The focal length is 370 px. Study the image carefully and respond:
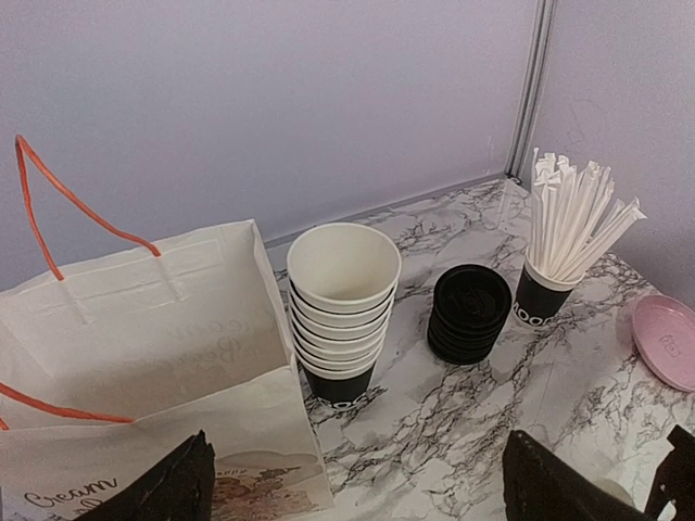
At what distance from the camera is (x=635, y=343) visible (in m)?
0.440

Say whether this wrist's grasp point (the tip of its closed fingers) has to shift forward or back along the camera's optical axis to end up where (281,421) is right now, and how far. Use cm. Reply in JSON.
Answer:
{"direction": "forward", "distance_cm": 6.6}

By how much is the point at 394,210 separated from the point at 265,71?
1.176ft

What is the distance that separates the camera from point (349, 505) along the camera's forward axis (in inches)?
12.61

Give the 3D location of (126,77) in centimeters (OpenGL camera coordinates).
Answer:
(-29.9, 25.0, -37.3)

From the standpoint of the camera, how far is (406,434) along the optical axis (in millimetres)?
379

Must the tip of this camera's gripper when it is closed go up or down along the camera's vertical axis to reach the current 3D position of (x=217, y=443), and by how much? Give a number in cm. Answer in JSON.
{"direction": "down", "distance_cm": 3.2}

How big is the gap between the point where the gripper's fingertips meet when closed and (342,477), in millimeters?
301

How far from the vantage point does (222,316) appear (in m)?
0.250

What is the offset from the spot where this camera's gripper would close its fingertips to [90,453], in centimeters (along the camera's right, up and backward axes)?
(-13.3, -4.0, -4.2)

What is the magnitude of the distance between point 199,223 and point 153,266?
1.252ft

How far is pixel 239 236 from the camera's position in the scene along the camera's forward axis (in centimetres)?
21.6

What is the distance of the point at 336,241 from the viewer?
308 mm

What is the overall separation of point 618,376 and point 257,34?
0.700m

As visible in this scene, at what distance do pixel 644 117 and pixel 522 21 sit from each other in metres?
0.323

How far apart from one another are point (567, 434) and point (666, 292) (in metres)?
0.488

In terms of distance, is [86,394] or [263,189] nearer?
[86,394]

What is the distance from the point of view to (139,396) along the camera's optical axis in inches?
10.66

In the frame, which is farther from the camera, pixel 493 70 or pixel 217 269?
pixel 493 70

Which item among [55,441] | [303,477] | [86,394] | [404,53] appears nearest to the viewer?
[55,441]

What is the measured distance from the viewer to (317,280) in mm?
303

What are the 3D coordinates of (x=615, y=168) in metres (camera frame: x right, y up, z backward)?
(0.555, 0.211, -0.625)

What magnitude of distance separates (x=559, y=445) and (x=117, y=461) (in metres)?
0.436

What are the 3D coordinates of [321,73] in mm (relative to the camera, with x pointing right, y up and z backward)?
(-50, 299, -508)

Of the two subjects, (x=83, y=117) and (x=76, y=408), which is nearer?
(x=76, y=408)

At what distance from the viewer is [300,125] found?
54.6 cm

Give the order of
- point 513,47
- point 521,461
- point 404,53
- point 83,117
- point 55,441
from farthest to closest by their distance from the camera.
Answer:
point 513,47 → point 404,53 → point 83,117 → point 55,441 → point 521,461
